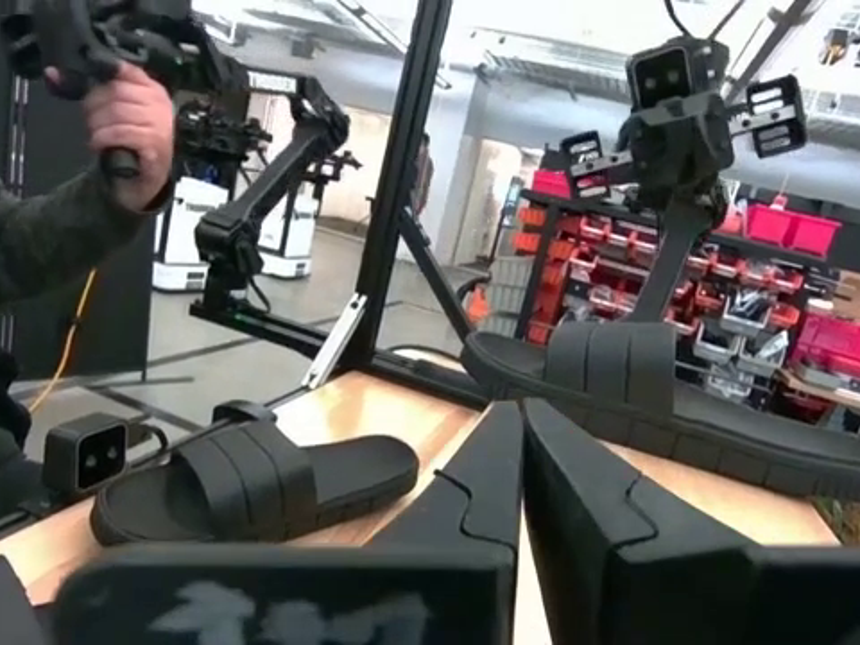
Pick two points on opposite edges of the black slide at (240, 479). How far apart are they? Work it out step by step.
Physical span ≈ 22.5 cm
Edges: (112, 483), (416, 474)
Span in the image = sqrt((416 - 112)^2 + (483 - 474)^2) = 304 px
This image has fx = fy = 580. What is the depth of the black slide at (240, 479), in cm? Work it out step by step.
Depth = focal length * physical span / span in the image = 580 * 22.5 / 304 = 42.9 cm
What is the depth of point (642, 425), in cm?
35.1
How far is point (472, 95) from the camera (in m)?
5.023
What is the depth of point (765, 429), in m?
0.380
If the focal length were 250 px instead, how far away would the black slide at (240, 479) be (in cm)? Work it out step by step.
Depth = focal length * physical span / span in the image = 250 * 22.5 / 304 = 18.5 cm
